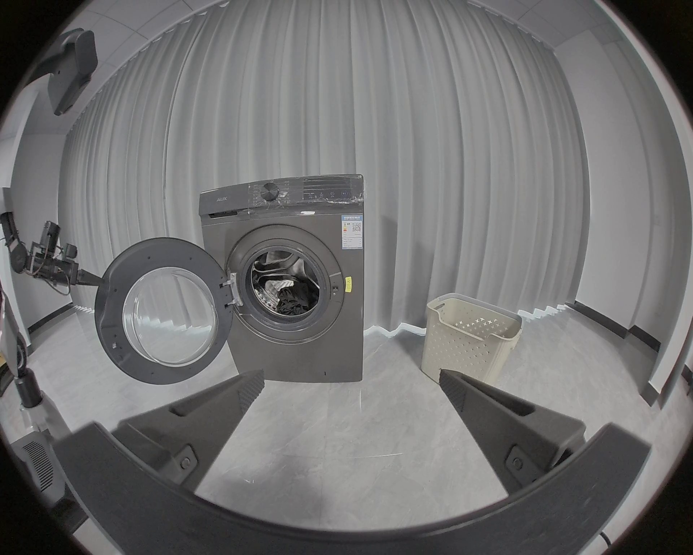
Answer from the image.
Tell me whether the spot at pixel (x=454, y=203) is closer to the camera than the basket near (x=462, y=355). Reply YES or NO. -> NO
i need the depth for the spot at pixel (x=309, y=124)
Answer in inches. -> approx. 33.7 in
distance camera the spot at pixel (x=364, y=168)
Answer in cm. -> approx. 87.7 cm
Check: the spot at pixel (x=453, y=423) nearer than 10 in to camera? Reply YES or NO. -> NO
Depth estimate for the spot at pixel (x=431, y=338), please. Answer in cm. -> approx. 75.1 cm
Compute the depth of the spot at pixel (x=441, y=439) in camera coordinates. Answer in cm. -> approx. 48.7 cm
